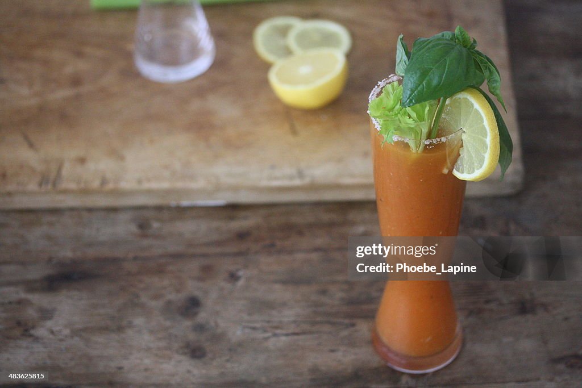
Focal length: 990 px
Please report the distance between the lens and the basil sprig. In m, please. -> Around 0.574 metres
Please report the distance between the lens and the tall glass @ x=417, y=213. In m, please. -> Around 0.678 metres
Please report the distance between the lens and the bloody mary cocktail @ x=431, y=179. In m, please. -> Around 0.653 metres
